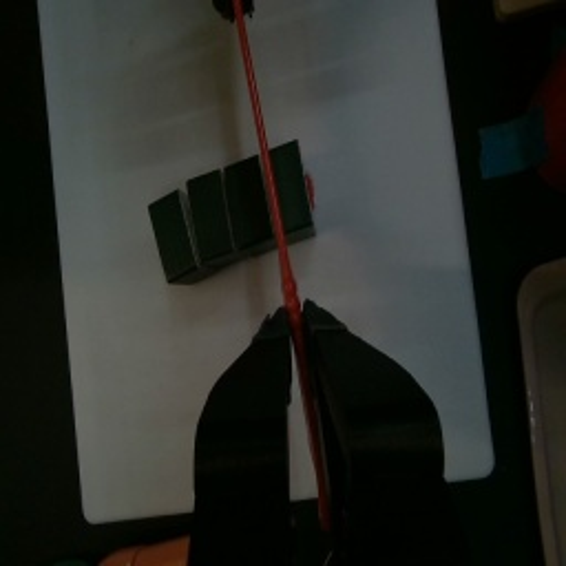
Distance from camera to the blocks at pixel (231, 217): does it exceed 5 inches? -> yes
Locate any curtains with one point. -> I'd need a view that shows the curtains, and this one doesn't.
